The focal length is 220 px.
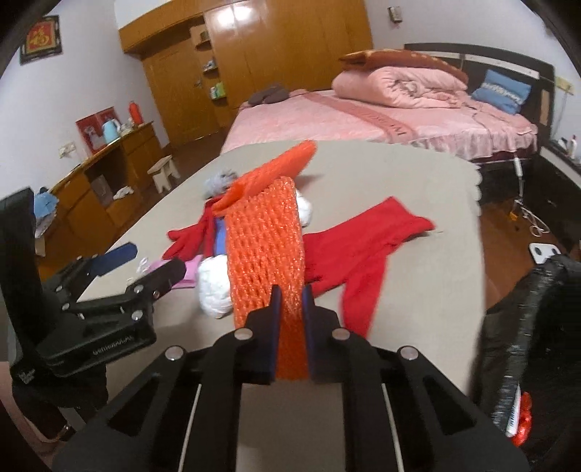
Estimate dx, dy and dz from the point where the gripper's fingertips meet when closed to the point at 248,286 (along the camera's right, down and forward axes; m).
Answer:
(-0.028, -0.006, 0.009)

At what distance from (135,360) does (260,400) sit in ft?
0.461

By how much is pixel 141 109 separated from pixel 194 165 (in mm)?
1690

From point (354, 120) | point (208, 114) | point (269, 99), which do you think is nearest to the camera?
point (354, 120)

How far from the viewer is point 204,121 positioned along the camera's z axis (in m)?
3.122

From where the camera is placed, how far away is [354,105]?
0.983 m

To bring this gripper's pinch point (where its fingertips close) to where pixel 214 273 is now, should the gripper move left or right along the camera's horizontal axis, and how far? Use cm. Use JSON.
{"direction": "left", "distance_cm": 6.5}

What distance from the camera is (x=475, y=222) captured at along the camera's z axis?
21.7 cm

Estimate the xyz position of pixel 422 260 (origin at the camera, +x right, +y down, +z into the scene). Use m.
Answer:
(0.128, 0.022, 0.190)

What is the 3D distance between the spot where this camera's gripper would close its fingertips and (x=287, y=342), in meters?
0.026

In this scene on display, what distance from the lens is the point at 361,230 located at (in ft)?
0.749

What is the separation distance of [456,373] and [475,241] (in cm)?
15.8

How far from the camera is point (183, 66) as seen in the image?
242.2 centimetres

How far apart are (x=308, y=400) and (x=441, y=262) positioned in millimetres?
173

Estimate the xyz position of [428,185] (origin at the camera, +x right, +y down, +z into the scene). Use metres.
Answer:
(0.201, -0.077, 0.276)

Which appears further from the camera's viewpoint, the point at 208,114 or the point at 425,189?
the point at 208,114

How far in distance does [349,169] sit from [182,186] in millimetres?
353

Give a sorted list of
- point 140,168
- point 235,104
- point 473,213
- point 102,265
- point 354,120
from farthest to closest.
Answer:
point 235,104 > point 140,168 > point 354,120 > point 473,213 > point 102,265

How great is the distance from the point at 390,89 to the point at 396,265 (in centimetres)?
102.7

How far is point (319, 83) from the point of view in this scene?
259.2cm

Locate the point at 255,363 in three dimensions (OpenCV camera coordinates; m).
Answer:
(-0.012, 0.042, 0.066)

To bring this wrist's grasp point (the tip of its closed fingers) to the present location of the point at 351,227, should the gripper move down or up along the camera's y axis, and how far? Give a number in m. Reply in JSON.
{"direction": "up", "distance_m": 0.049}

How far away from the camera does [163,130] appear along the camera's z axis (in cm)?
304.8

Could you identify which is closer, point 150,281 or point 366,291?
point 150,281

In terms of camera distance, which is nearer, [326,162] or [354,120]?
[326,162]

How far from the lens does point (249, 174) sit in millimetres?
215

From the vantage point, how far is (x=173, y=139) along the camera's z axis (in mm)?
3219
